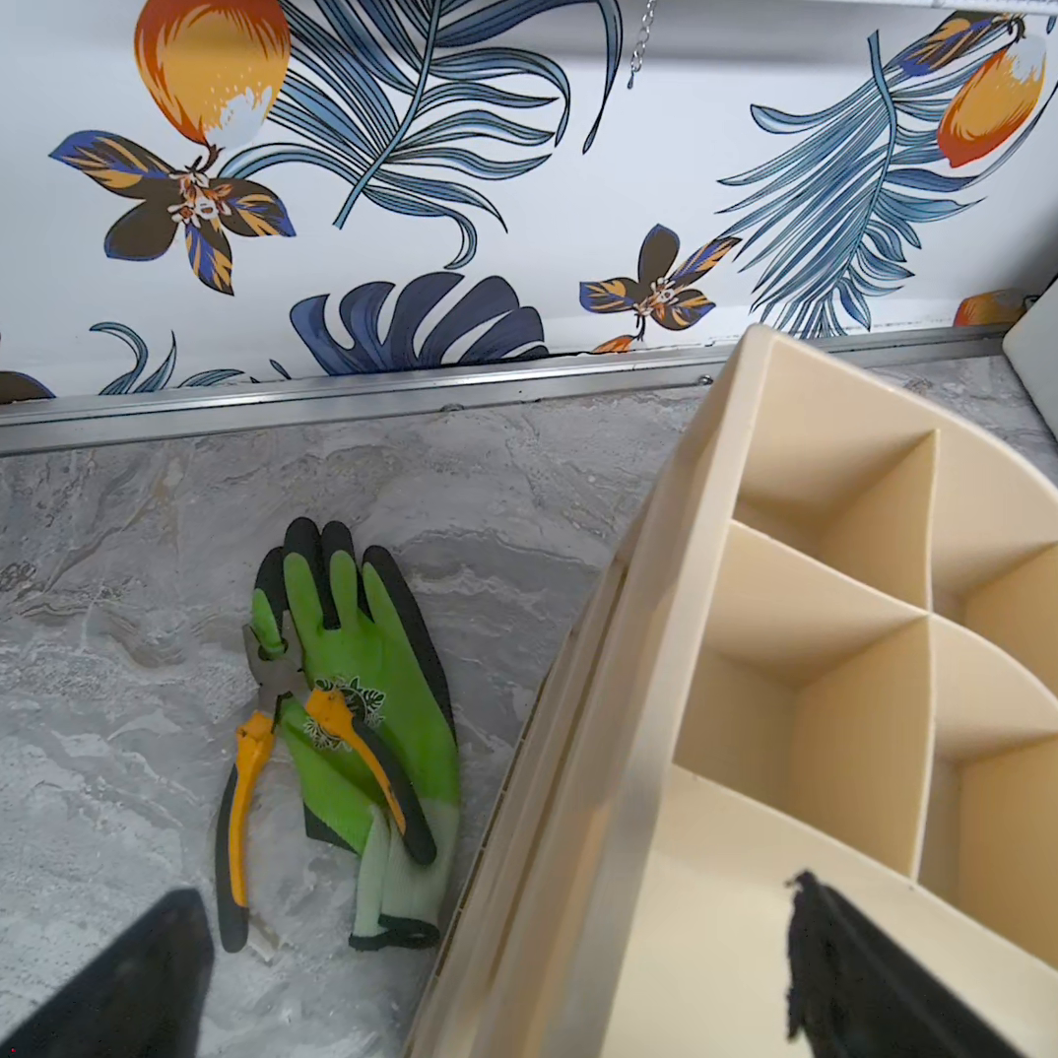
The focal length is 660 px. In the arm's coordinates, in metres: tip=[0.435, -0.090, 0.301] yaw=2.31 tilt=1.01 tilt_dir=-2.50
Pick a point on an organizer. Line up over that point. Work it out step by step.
Organizer: at (871, 686)
Where the gripper would land: (418, 960)
Error right in the image ≈ 0.088 m
Error up in the image ≈ 0.047 m
Image right, in the arm's axes = (cos(yaw), sin(yaw)) = (cos(2.31), sin(2.31)) = (-0.674, 0.739)
Image up, in the arm's axes = (-sin(yaw), cos(yaw)) = (-0.739, -0.674)
Move = error right * image right + error up * image up = 0.088 * (-0.674, 0.739) + 0.047 * (-0.739, -0.674) = (-0.094, 0.033) m
Goal = tip + move = (0.435, -0.090) + (-0.094, 0.033) = (0.341, -0.057) m
Distance to move = sqrt((-0.094)^2 + 0.033^2) = 0.100 m
Lined up already (within 0.02 m)? 0.100 >= 0.02, so no
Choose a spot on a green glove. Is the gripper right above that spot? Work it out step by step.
Green glove: at (365, 640)
Where the gripper would land: (418, 960)
Error right in the image ≈ -0.042 m
Error up in the image ≈ 0.155 m
Image right, in the arm's axes = (cos(yaw), sin(yaw)) = (cos(2.31), sin(2.31)) = (-0.674, 0.739)
Image up, in the arm's axes = (-sin(yaw), cos(yaw)) = (-0.739, -0.674)
Move = error right * image right + error up * image up = -0.042 * (-0.674, 0.739) + 0.155 * (-0.739, -0.674) = (-0.086, -0.136) m
Goal = tip + move = (0.435, -0.090) + (-0.086, -0.136) = (0.349, -0.226) m
Distance to move = sqrt((-0.086)^2 + (-0.136)^2) = 0.161 m
Lined up (within 0.02 m)? 0.161 >= 0.02, so no
